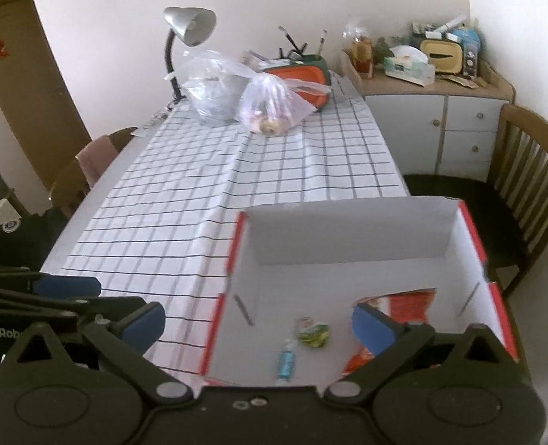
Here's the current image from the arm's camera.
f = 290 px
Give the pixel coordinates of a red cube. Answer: I don't see the red cube anywhere in the frame.
From this vantage point, how far off is point x=492, y=108? Answer: ~741 mm
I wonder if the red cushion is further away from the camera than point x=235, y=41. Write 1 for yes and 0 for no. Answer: I can't tell, because I don't see any red cushion.
what depth is the box at x=456, y=258 at Answer: ~313 mm
How far off is point x=393, y=243 from the red snack bag at x=403, y=304? Answer: ~104 mm
